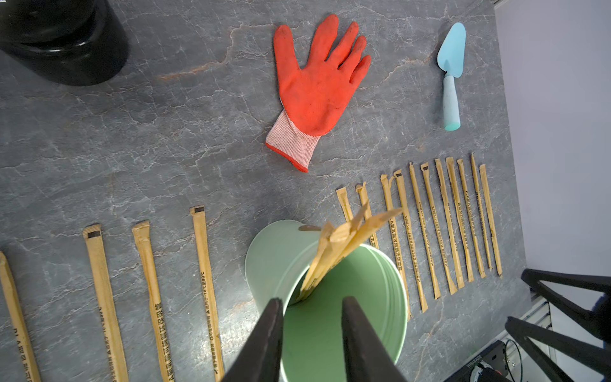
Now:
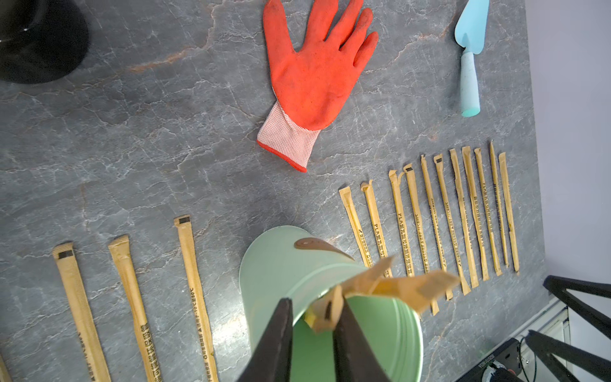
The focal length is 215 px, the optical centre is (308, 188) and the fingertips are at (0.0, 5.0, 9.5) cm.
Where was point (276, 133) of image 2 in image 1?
[282, 136]
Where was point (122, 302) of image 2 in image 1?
[139, 282]
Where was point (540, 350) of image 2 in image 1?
[517, 334]
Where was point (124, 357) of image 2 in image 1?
[138, 335]
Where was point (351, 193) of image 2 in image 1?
[347, 194]
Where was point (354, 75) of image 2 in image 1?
[350, 91]
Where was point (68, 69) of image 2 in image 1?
[109, 75]
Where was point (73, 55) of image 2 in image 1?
[114, 64]
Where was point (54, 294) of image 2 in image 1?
[80, 271]
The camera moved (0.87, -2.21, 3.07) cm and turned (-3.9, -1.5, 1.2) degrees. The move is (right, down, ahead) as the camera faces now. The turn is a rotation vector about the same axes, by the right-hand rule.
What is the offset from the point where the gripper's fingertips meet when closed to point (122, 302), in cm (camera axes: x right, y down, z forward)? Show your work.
Same point in image 1: (139, 282)
Lens distortion: small
Corrected for the turn = (139, 282) rotated by (3.9, 1.5, -1.2) degrees = (154, 267)
Shift in y = 267 - 302 = -35 px
Pixels from centre = 267 - 188 = 79 px
Depth = (focal length * move down - pixels from centre * move ahead) / shift = (215 * (-2.21) - 79 * 3.07) / (-35) = (-475.15 - 242.53) / (-35) = -717.68 / (-35) = 20.5 cm
Right of the camera ≈ -17.8 cm
Down from the camera ≈ 10.2 cm
Offset = (right, down, depth) - fingertips = (-17.8, 10.2, 20.5) - (0.0, 5.0, 9.5) = (-17.8, 5.2, 11.0) cm
Between the fingers? no
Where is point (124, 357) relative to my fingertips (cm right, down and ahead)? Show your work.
Same point in image 1: (138, 335)
Lens distortion: small
Corrected for the turn = (138, 335) rotated by (3.9, 1.5, -1.2) degrees = (157, 315)
Shift in y = 315 - 357 = -42 px
Pixels from centre = 315 - 188 = 127 px
Depth = (focal length * move down - pixels from centre * move ahead) / shift = (215 * (-2.21) - 127 * 3.07) / (-42) = (-475.15 - 389.89) / (-42) = -865.04 / (-42) = 20.6 cm
Right of the camera ≈ -17.7 cm
Down from the camera ≈ 15.2 cm
Offset = (right, down, depth) - fingertips = (-17.7, 15.2, 20.6) - (0.0, 5.0, 9.5) = (-17.7, 10.2, 11.1) cm
Between the fingers? no
